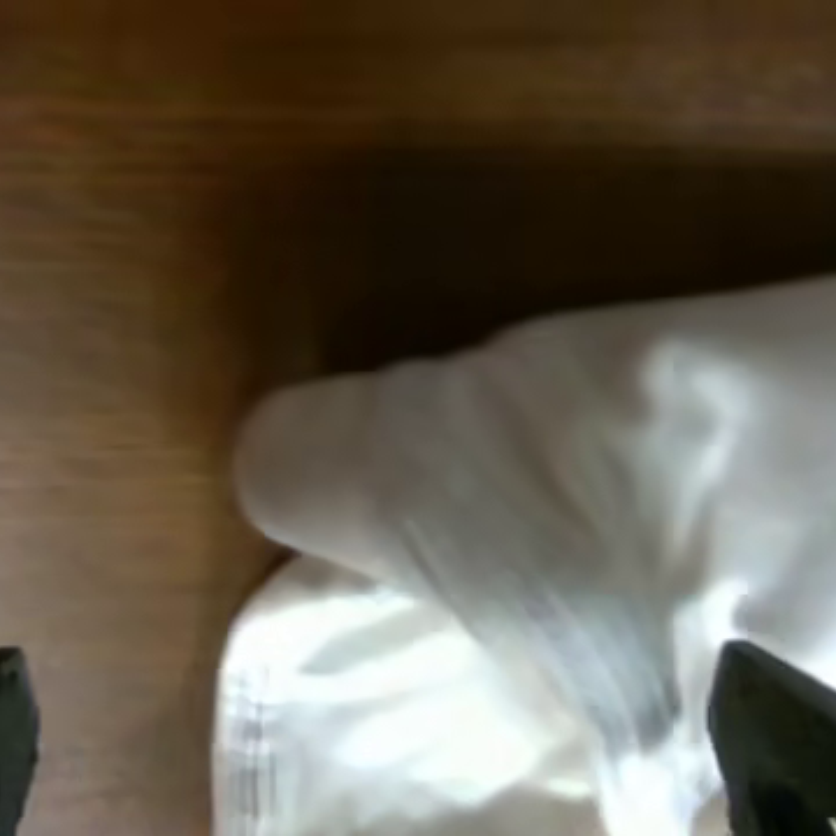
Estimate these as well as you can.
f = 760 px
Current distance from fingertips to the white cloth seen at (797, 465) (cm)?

6.9 centimetres

